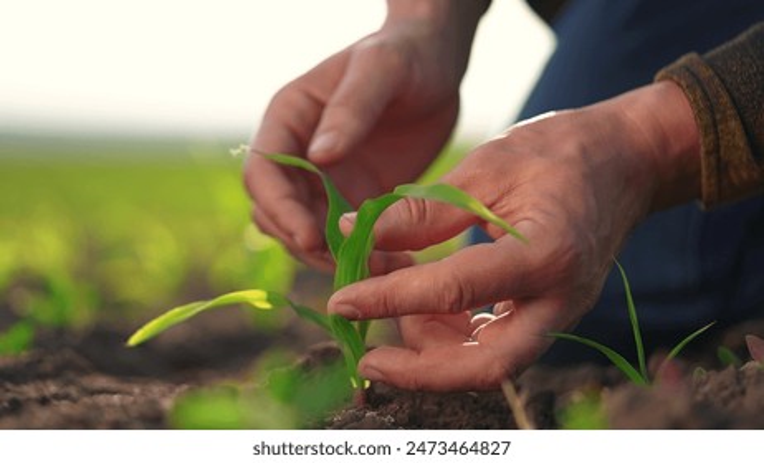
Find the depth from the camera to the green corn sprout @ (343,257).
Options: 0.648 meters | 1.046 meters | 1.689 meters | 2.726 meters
0.648 meters

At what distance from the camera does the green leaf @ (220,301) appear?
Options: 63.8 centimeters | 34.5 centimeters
63.8 centimeters

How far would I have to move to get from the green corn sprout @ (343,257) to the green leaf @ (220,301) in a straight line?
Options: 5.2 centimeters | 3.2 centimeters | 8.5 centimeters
5.2 centimeters

